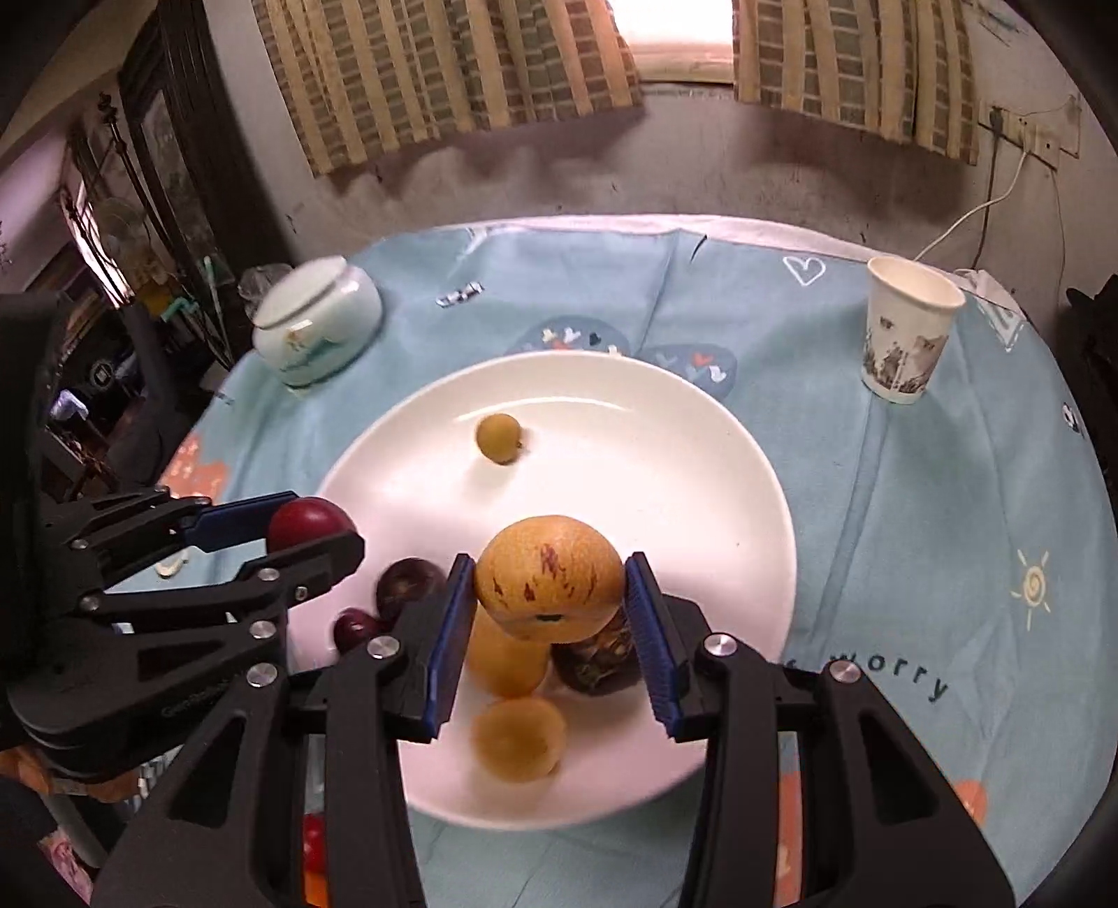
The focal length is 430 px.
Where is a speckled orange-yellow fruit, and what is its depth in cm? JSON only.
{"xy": [549, 587], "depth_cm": 10.0}
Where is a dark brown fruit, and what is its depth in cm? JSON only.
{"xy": [594, 663], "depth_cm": 15.1}
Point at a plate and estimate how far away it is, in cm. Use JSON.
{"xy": [699, 489], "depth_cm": 20.9}
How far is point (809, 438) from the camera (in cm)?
22.2
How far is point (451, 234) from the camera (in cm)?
50.0
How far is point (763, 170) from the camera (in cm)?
64.1
